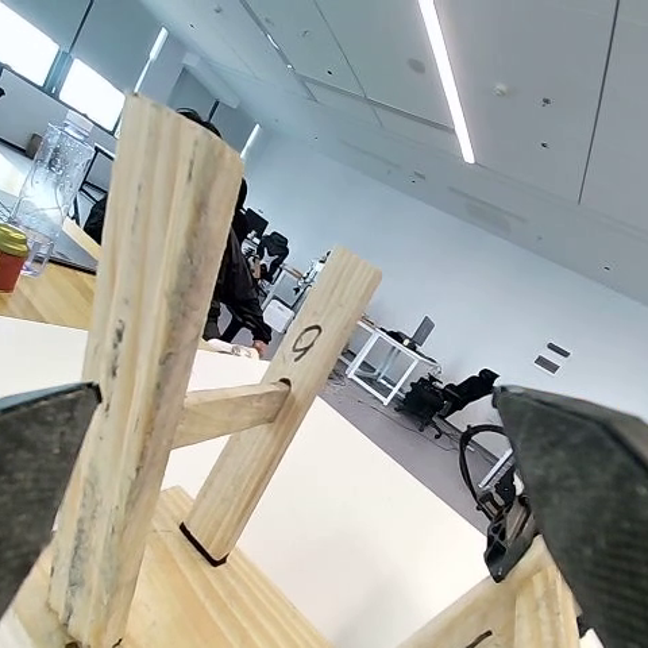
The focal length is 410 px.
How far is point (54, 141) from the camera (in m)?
0.53
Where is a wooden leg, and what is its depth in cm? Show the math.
Position in the image: (315, 340)
Opposite edges: (200, 550), (359, 259)
Span in pixels = √((359 - 200)² + (550 - 259)²) = 332 px
Actual span ≈ 20.4 cm
Distance = focal length · actual span / span in pixels = 410 · 20.4 / 332 = 25.2 cm
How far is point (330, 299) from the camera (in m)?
0.23
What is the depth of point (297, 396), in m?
0.24
